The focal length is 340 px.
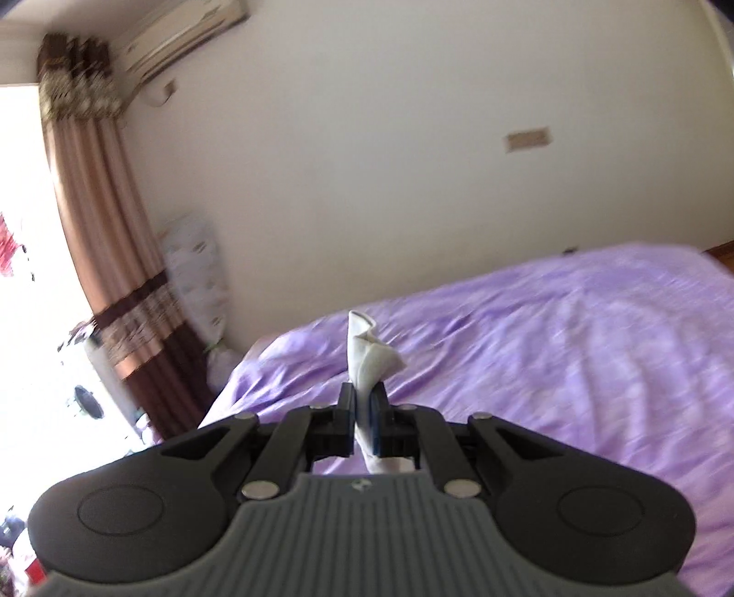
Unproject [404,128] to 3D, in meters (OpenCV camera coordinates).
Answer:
(0.210, -0.909, 1.566)

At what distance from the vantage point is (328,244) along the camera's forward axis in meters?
1.849

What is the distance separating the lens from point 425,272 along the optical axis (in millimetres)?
1827

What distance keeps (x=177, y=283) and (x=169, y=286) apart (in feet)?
0.173

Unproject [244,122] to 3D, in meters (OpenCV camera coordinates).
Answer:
(-0.655, -1.030, 1.635)

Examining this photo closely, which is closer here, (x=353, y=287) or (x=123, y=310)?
(x=123, y=310)

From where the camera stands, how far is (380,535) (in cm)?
4.5

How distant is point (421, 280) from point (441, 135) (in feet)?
2.570

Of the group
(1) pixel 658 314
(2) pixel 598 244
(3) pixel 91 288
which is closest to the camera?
(1) pixel 658 314

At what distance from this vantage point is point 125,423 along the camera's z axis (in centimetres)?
167.1

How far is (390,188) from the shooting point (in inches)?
66.75

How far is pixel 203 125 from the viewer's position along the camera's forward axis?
65.05 inches

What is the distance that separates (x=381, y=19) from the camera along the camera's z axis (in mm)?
1333

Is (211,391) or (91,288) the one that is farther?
(211,391)

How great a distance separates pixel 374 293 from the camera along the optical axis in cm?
191.2

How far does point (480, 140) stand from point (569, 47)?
836mm

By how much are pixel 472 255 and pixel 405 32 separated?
126.6 cm

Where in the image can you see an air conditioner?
(183, 31)
